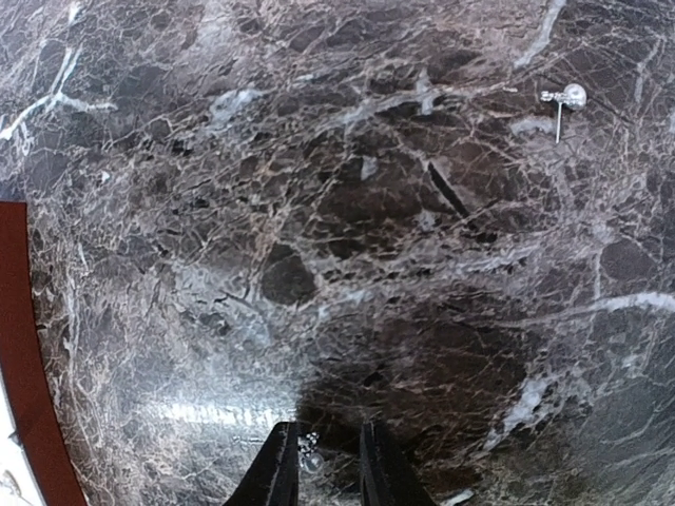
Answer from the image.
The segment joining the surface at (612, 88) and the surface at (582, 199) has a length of 0.038m.
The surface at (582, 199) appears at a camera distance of 0.081m.
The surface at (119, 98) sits 0.111m from the camera.
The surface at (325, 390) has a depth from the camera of 0.098m.
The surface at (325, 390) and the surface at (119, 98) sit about 0.124m from each other.
